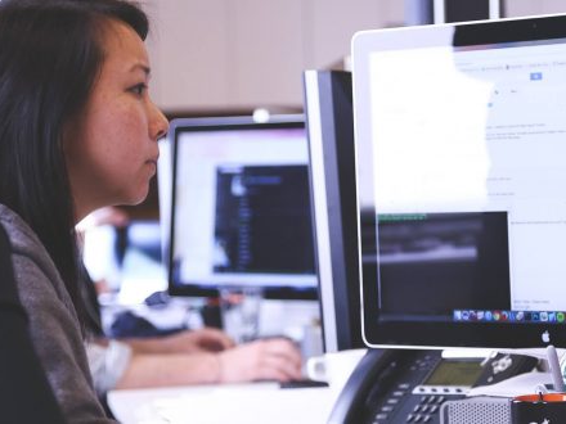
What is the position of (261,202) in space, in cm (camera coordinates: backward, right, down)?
(-256, -4, -2)

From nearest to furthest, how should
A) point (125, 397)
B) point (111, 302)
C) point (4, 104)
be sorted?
point (4, 104)
point (125, 397)
point (111, 302)

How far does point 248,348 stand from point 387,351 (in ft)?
3.10

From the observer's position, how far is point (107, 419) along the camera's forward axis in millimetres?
1092

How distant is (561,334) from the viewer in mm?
1257

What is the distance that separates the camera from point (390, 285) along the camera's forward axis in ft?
4.44

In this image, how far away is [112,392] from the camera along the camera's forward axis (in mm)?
2162

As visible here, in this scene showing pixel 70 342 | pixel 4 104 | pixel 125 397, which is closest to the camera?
pixel 70 342

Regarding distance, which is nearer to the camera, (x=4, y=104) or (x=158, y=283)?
(x=4, y=104)

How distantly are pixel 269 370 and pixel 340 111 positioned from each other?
968 millimetres

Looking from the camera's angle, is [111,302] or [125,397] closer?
[125,397]

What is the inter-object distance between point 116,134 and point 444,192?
1.24 feet

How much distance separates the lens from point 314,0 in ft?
17.4

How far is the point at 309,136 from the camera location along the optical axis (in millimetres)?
1474

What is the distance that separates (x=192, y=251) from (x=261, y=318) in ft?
1.95

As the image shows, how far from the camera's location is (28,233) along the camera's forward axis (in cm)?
115

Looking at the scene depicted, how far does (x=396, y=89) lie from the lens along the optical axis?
1.32 metres

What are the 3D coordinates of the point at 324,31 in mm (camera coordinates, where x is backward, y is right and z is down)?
(-5319, 179, -775)

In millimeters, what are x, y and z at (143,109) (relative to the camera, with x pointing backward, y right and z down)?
(-1438, -163, -119)

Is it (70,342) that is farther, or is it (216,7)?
(216,7)

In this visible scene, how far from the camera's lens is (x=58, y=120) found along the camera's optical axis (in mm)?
1347

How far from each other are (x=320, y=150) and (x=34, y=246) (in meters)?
0.44

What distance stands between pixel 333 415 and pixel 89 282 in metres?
0.41
